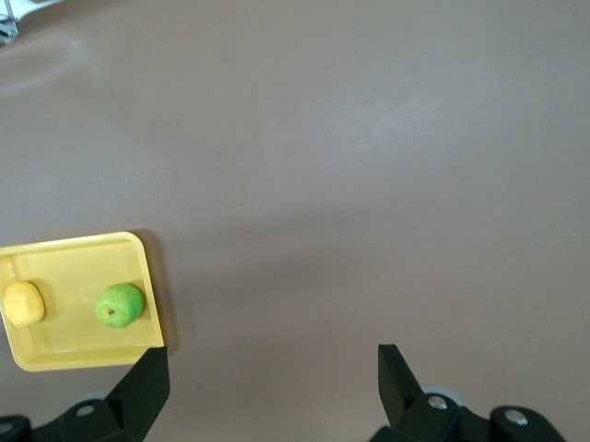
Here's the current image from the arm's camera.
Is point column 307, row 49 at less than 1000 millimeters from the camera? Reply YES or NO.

YES

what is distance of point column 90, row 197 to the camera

687 millimeters

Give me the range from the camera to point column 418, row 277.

636 millimeters

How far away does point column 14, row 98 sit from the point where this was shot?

673 millimeters

